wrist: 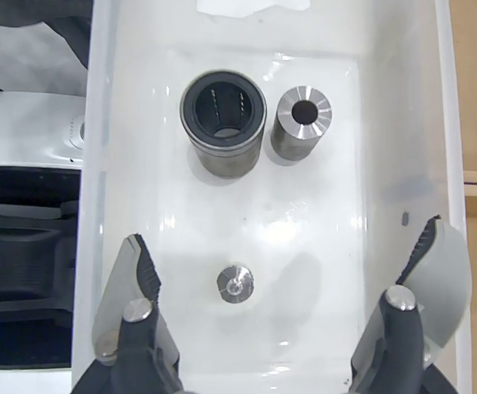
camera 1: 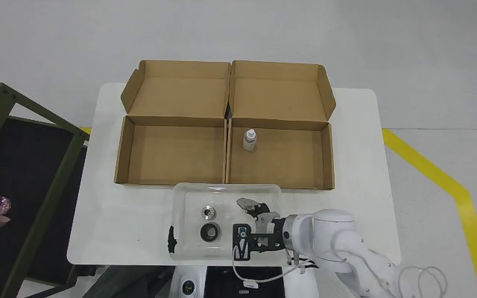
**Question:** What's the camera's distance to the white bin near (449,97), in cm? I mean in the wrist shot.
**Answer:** 14.8 cm.

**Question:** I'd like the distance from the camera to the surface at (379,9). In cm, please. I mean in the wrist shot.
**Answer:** 20.5 cm.

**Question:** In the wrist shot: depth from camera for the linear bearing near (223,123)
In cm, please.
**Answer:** 23.9 cm.

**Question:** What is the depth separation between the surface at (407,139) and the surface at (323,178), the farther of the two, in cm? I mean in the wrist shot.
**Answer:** 5.7 cm.

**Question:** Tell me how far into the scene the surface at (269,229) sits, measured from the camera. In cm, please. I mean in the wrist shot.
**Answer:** 23.6 cm.

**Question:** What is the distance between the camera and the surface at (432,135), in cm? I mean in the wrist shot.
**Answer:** 15.6 cm.

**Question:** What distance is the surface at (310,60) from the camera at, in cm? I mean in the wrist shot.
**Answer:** 25.7 cm.

